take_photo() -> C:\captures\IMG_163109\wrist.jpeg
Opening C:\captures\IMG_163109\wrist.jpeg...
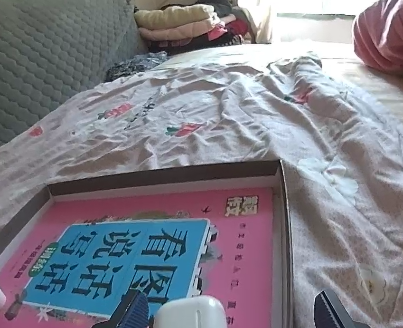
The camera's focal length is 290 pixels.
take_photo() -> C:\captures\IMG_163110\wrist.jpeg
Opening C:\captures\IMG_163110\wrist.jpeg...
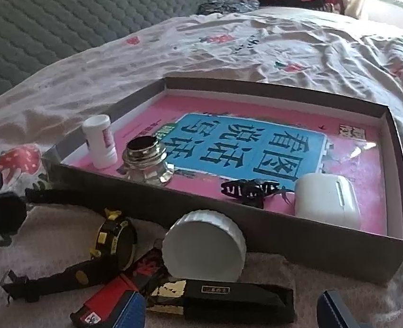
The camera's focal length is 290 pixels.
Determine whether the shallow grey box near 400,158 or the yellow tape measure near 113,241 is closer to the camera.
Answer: The yellow tape measure
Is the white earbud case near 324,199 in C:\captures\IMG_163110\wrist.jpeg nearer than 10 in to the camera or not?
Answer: Yes
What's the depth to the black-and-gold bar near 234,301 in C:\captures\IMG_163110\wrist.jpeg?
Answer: 5.6 in
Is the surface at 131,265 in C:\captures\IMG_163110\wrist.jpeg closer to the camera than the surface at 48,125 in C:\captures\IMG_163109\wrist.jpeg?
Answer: Yes
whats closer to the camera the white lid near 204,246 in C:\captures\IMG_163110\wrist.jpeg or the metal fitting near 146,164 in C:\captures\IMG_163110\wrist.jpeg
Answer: The white lid
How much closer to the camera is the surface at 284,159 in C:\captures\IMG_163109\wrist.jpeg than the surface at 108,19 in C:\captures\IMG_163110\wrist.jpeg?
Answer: 23.0 in
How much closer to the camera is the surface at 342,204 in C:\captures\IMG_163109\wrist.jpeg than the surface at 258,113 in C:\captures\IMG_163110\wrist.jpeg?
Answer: 3.9 in
